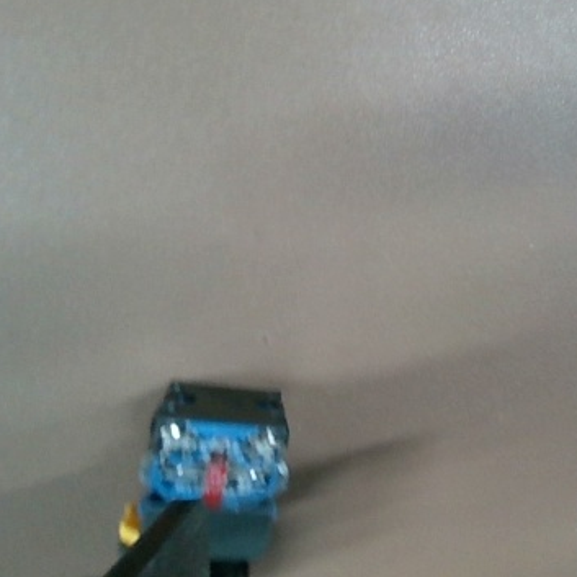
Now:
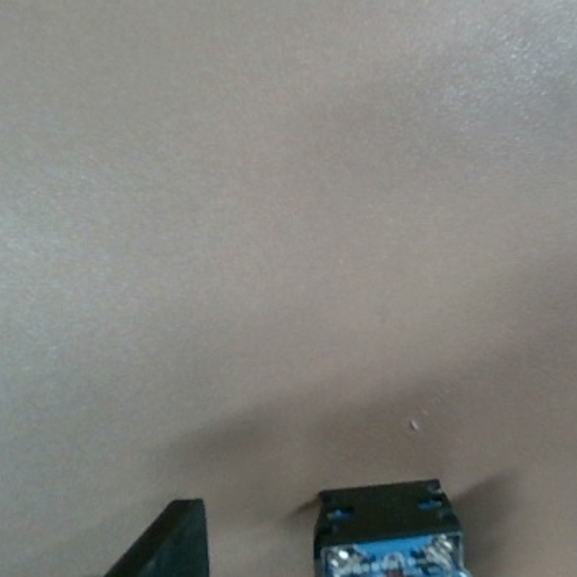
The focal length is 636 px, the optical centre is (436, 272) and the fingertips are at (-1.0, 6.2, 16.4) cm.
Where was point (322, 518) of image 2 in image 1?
[165, 400]
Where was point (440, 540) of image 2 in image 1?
[267, 435]
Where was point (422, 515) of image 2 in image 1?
[256, 412]
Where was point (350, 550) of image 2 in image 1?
[182, 425]
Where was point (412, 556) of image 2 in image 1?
[238, 444]
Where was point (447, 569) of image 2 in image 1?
[267, 462]
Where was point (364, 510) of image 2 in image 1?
[204, 400]
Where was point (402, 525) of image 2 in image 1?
[235, 414]
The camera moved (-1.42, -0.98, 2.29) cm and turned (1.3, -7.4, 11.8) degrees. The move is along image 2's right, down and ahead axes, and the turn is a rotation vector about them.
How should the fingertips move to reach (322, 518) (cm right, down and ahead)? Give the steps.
Same point in image 1: (165, 400)
Lens distortion: small
Corrected for the turn = (165, 400) rotated by (-1.3, 7.4, -11.8) degrees = (287, 452)
Parallax in y = 452 - 518 = -66 px
Pixels from centre = 452 - 272 = 180 px
Depth = (focal length * move down - pixels from centre * move ahead) / parallax = (636 * (-0.98) - 180 * 2.29) / (-66) = (-623.28 - 412.2) / (-66) = -1035.48 / (-66) = 15.7 cm
Right of the camera = (x - centre x) * depth / focal length = (322 - 436) * 15.7 / 636 = -2.8 cm
Down from the camera = (y - centre y) * depth / focal length = (518 - 272) * 15.7 / 636 = 6.1 cm
Offset = (right, down, depth) - fingertips = (-2.8, 6.1, 15.7) - (-1.0, 6.2, 16.4) = (-1.8, -0.1, -0.7) cm
Between the fingers? yes
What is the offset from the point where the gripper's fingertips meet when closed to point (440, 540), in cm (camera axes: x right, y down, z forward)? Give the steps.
Same point in image 1: (267, 435)
Lens distortion: small
Corrected for the turn = (267, 435) rotated by (-1.3, 7.4, -11.8) degrees = (389, 469)
Parallax in y = 469 - 540 = -71 px
Pixels from centre = 469 - 272 = 197 px
Depth = (focal length * move down - pixels from centre * move ahead) / parallax = (636 * (-0.98) - 197 * 2.29) / (-71) = (-623.28 - 451.13) / (-71) = -1074.41 / (-71) = 15.1 cm
Right of the camera = (x - centre x) * depth / focal length = (440 - 436) * 15.1 / 636 = 0.1 cm
Down from the camera = (y - centre y) * depth / focal length = (540 - 272) * 15.1 / 636 = 6.4 cm
Offset = (right, down, depth) - fingertips = (0.1, 6.4, 15.1) - (-1.0, 6.2, 16.4) = (1.1, 0.2, -1.3) cm
Between the fingers? yes
